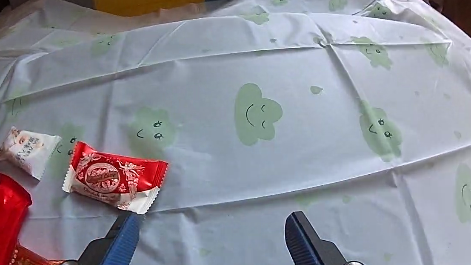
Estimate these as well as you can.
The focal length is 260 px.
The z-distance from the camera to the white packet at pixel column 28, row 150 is 8.9 inches.
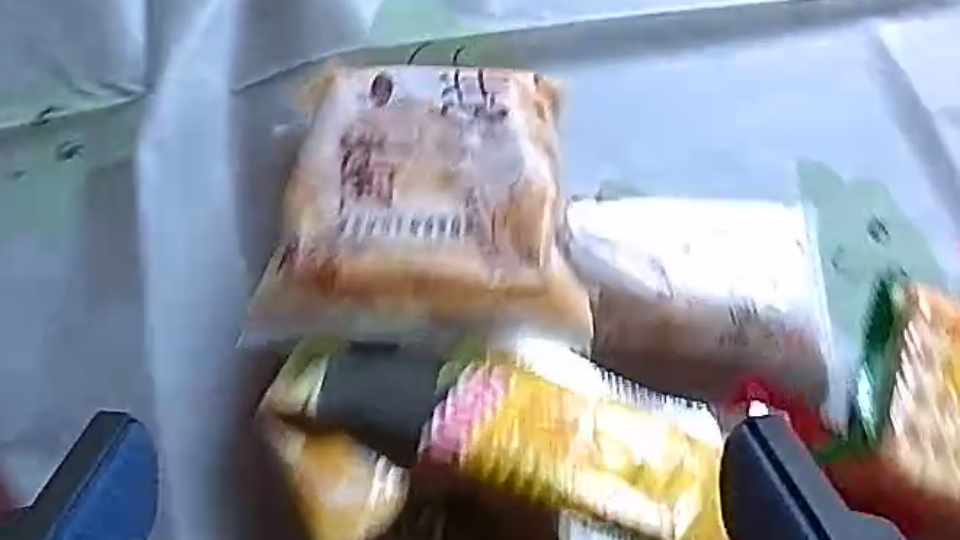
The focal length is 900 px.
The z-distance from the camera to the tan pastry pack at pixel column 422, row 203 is 7.9 inches.
